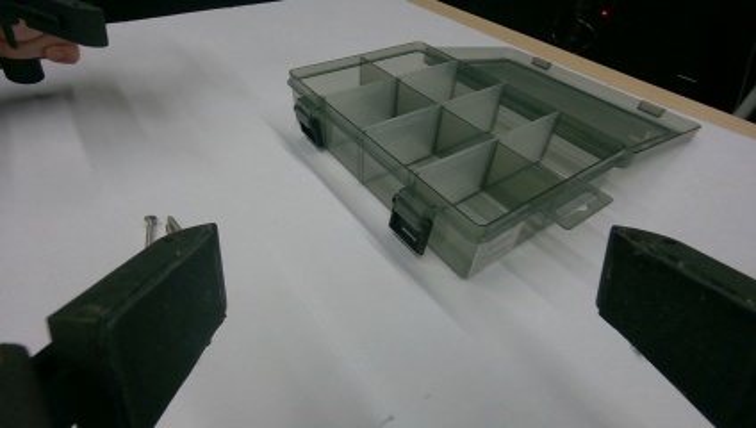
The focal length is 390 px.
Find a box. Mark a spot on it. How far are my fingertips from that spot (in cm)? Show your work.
Where the fingertips would meet: at (408, 236), depth ≈ 11.2 cm
Box: at (482, 138), depth ≈ 23.7 cm
Forward = object depth − fingertip depth = 23.7 − 11.2 = 12.5 cm
Right of the fingertips ≈ 5.5 cm
Down from the fingertips ≈ -5.2 cm
Distance = √(forward² + right² + down²) = √(12.5² + 5.5² + (-5.2)²) = 14.6 cm
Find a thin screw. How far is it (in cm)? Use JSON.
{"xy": [150, 218], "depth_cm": 22.0}
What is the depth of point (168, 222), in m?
0.222
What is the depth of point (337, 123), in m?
0.247
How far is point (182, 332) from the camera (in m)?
0.070
